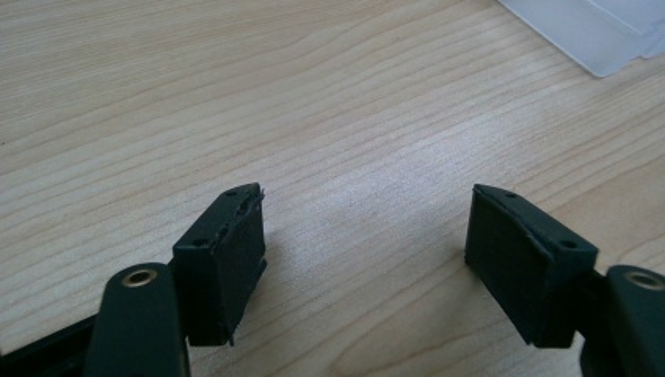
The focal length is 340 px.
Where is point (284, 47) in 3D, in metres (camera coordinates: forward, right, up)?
(0.155, -0.022, 0.064)

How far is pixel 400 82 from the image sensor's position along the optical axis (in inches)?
5.65

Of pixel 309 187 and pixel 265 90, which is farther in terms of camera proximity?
pixel 265 90

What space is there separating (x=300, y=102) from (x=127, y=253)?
81 millimetres

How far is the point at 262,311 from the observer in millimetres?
98

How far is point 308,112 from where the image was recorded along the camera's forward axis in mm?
135

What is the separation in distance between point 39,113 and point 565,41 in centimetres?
22.9

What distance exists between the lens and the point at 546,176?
0.120 meters

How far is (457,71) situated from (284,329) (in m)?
0.124

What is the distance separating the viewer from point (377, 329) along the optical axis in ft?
0.313

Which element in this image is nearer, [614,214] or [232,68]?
[614,214]

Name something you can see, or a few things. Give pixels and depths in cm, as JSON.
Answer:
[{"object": "case", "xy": [596, 32], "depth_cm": 15.9}]

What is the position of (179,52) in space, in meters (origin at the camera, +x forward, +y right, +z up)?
(0.153, -0.069, 0.061)

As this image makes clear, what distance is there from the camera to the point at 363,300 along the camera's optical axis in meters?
0.099

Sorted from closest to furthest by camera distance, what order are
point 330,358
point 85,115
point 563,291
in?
point 563,291
point 330,358
point 85,115

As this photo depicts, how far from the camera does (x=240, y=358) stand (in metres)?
0.091

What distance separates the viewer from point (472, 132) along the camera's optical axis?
0.427 ft

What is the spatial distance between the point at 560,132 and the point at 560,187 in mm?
26
